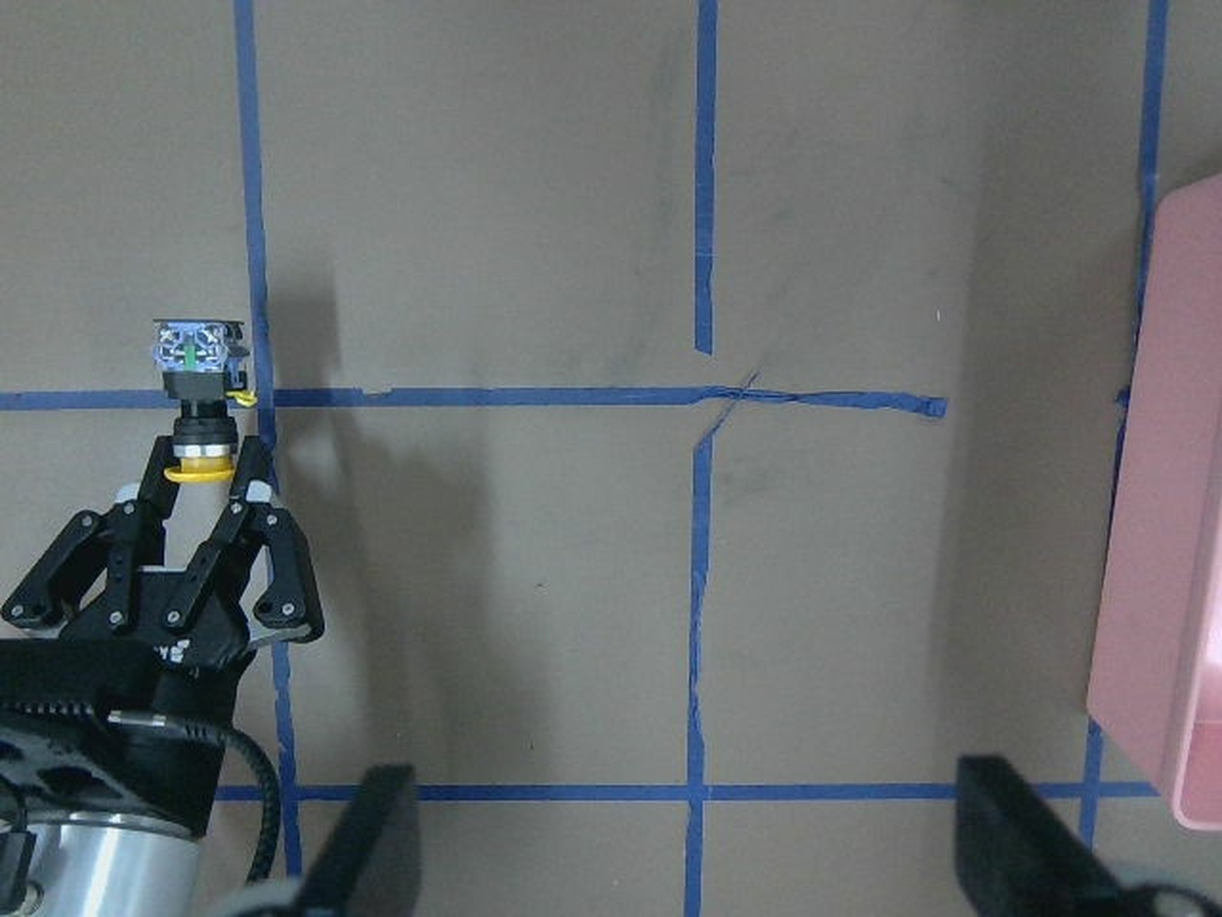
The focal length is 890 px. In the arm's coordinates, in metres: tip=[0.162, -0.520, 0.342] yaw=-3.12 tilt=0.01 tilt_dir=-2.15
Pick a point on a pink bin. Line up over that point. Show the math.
Pink bin: at (1156, 673)
Going straight down, the gripper lands at: (639, 506)
Error right in the picture: about 0.255 m
Error up in the picture: about -0.081 m
Picture right, in the arm's axes = (cos(yaw), sin(yaw)) = (cos(-3.12), sin(-3.12)) = (-1.000, -0.022)
Picture up, in the arm's axes = (-sin(yaw), cos(yaw)) = (0.022, -1.000)
Move = error right * picture right + error up * picture up = 0.255 * (-1.000, -0.022) + (-0.081) * (0.022, -1.000) = (-0.257, 0.075) m
Target = tip + move = (0.162, -0.520) + (-0.257, 0.075) = (-0.095, -0.445) m
Distance to move = sqrt((-0.257)^2 + 0.075^2) = 0.268 m
Lined up before the move (within 0.02 m)? 0.268 >= 0.02, so no
